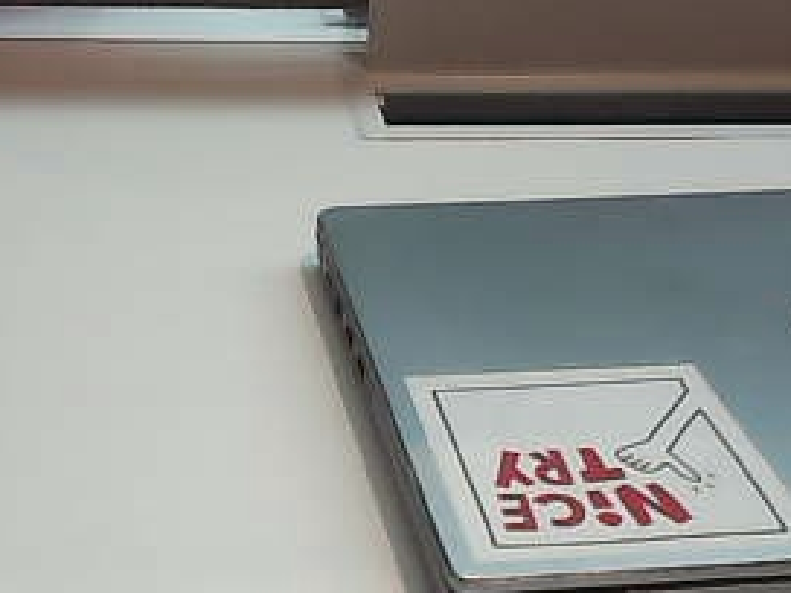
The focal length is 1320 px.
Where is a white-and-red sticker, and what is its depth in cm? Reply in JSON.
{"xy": [609, 454], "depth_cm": 36.4}
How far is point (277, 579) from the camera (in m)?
0.348
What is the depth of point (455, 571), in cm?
32.0
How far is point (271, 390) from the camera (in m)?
0.430
